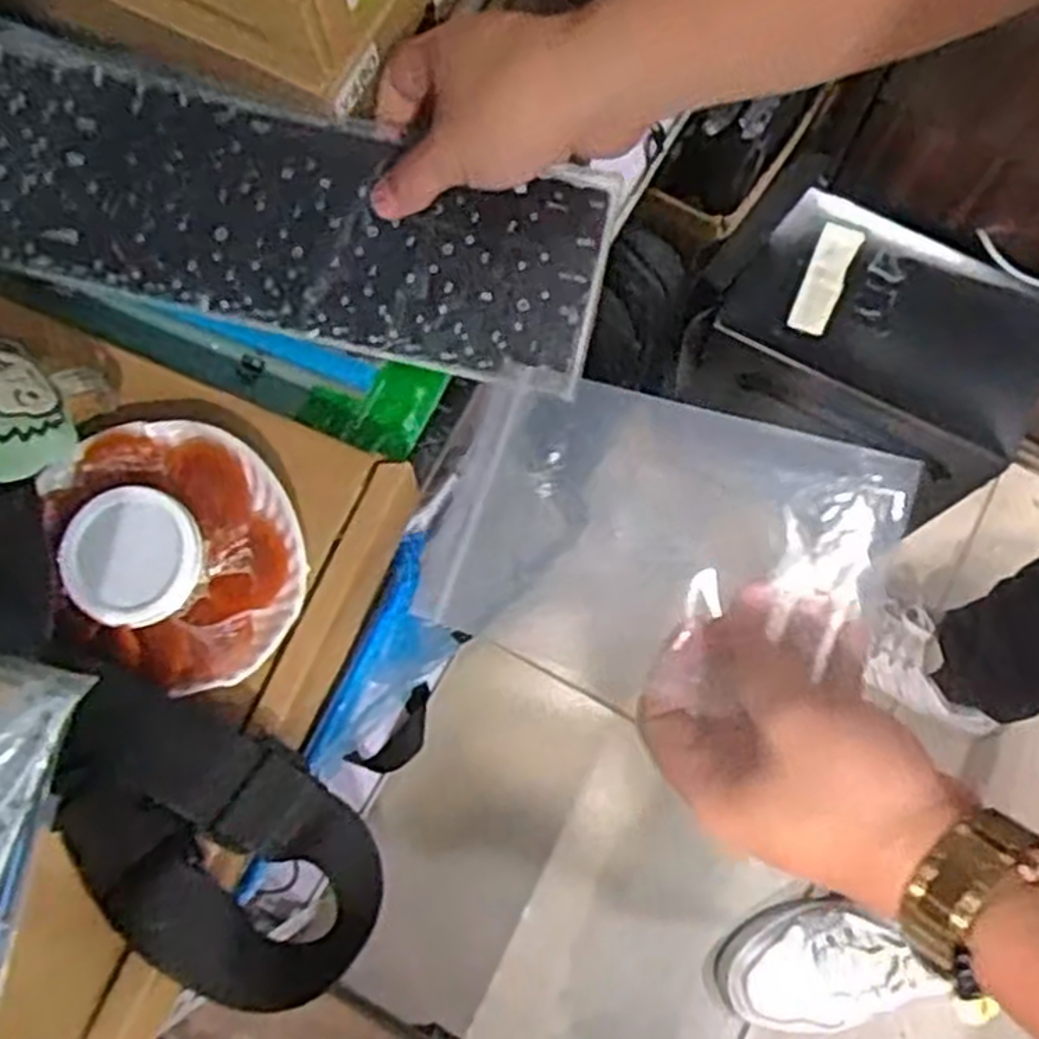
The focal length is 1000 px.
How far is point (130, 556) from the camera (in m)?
0.408
